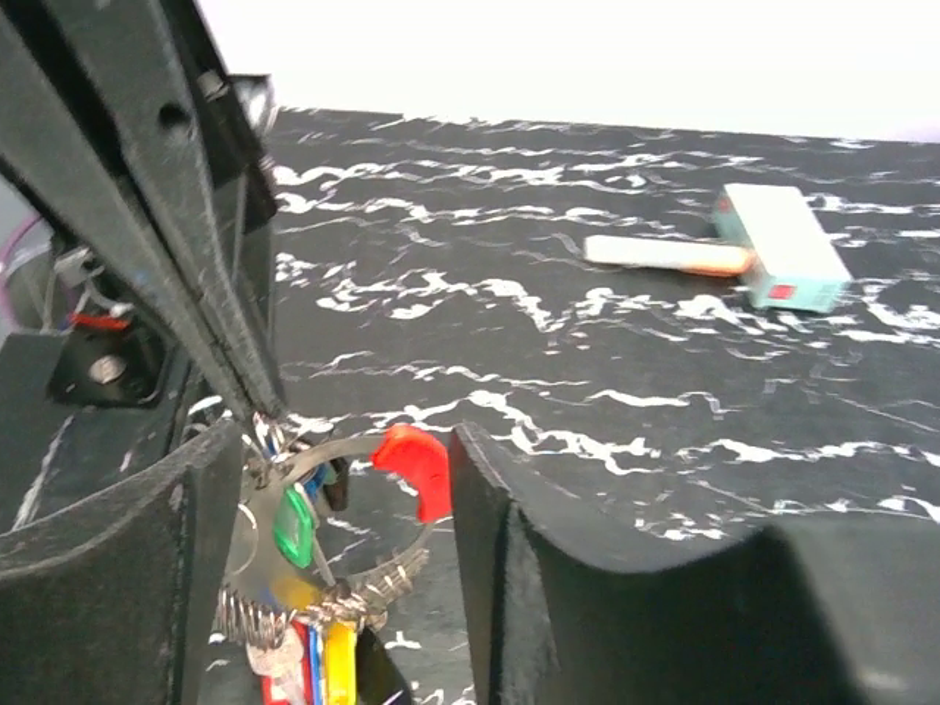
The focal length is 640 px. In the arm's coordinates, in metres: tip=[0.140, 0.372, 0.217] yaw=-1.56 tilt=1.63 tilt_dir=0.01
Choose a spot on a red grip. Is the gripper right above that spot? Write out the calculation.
Red grip: at (411, 454)
Spot straight below the gripper: (341, 690)
Gap right in the picture ≈ 0.021 m
Gap up in the picture ≈ 0.024 m
Picture right, in the arm's axes = (cos(yaw), sin(yaw)) = (cos(-1.56), sin(-1.56)) = (0.011, -1.000)
Picture up, in the arm's axes = (-sin(yaw), cos(yaw)) = (1.000, 0.011)
Move = gap right × picture right + gap up × picture up = 0.021 × (0.011, -1.000) + 0.024 × (1.000, 0.011) = (0.024, -0.021) m
New position = tip + move = (0.140, 0.372) + (0.024, -0.021) = (0.164, 0.351) m
Length of the move = √(0.024² + (-0.021)²) = 0.032 m
Lined up (within 0.02 m)? 0.032 ≥ 0.02, so no
